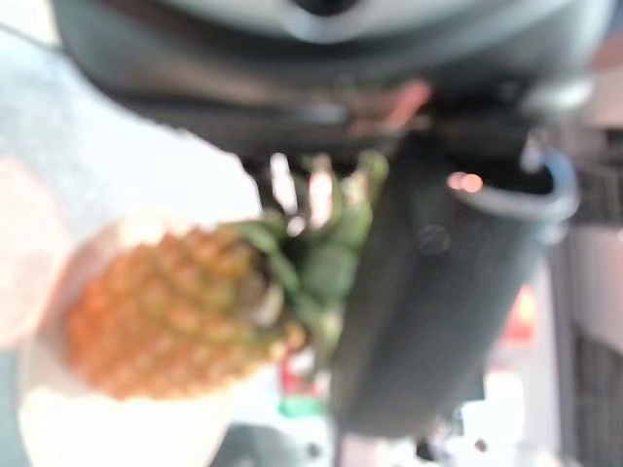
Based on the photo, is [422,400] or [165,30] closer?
[165,30]

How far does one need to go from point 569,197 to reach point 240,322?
10.4cm

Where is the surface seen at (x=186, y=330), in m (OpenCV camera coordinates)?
(-0.053, 0.032, 0.112)

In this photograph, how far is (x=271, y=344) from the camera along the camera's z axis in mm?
115

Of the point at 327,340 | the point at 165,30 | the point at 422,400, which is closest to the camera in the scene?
the point at 165,30

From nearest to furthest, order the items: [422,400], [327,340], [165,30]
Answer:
[165,30] → [422,400] → [327,340]

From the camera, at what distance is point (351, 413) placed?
0.07 m

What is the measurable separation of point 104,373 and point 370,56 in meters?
0.14

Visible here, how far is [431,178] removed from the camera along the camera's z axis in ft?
0.17

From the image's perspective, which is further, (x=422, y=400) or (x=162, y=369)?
(x=162, y=369)

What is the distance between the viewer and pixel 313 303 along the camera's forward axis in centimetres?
11.2

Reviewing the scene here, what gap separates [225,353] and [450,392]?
8.3 centimetres

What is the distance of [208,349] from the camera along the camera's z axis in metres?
0.11

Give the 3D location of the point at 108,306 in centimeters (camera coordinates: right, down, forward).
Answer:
(-8.9, 2.6, 12.1)

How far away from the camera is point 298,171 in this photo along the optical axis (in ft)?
0.37

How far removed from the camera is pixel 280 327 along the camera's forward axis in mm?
115

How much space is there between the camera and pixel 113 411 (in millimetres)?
151

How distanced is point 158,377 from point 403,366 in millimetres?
101

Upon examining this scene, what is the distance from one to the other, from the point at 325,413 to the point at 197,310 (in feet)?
0.20

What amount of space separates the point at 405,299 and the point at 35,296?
6.16 inches

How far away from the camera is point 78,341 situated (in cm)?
12.2

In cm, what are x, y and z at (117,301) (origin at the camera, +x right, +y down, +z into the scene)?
(-8.5, 2.3, 12.1)

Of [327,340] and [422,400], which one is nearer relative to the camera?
[422,400]
